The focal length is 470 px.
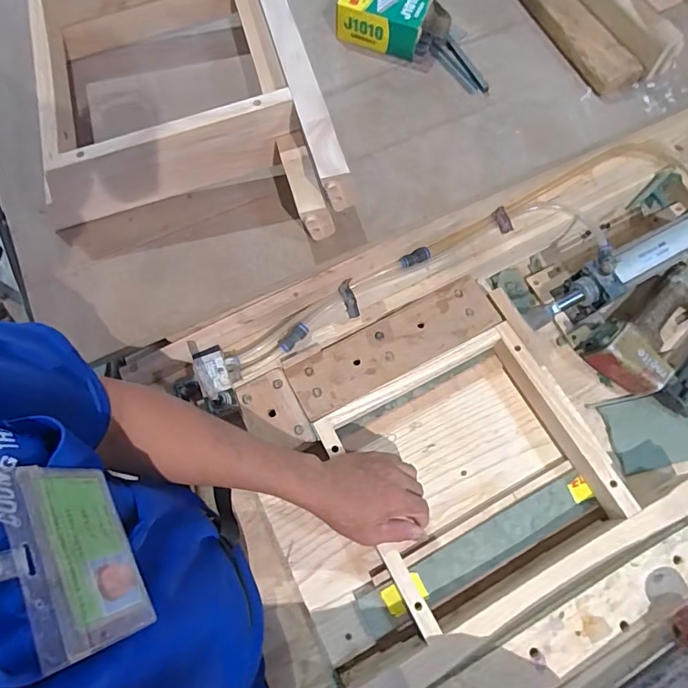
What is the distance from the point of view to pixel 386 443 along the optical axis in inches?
24.66

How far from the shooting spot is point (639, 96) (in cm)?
61.6

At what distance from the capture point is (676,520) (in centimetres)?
53.8

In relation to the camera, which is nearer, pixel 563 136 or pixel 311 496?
pixel 311 496

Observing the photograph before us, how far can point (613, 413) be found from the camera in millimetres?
648

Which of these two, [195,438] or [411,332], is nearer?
[195,438]

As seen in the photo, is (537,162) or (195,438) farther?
(537,162)

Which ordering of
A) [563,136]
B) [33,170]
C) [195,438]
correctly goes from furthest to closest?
[563,136] > [33,170] > [195,438]

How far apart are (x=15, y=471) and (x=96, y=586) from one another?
0.08 meters

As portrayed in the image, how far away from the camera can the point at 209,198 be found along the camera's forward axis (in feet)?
1.89

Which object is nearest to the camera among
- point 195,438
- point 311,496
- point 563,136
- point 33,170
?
point 195,438

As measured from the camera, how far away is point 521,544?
1.891 ft

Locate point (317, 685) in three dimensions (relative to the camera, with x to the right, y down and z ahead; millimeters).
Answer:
(-32, 401, 558)

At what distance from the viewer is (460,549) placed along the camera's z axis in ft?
1.89

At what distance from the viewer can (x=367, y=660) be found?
0.56 meters

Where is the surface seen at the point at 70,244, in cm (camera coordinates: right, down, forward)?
(-32.5, -11.9, 55.2)

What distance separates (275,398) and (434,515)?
25.1cm

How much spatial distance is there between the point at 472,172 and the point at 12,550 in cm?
58.6

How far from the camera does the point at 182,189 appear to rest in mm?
550

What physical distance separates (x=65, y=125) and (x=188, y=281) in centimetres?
21.5

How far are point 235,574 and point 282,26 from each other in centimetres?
59.5

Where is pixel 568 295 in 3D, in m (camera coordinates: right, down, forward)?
(0.315, -0.069, 0.654)

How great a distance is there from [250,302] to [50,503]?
0.33 m
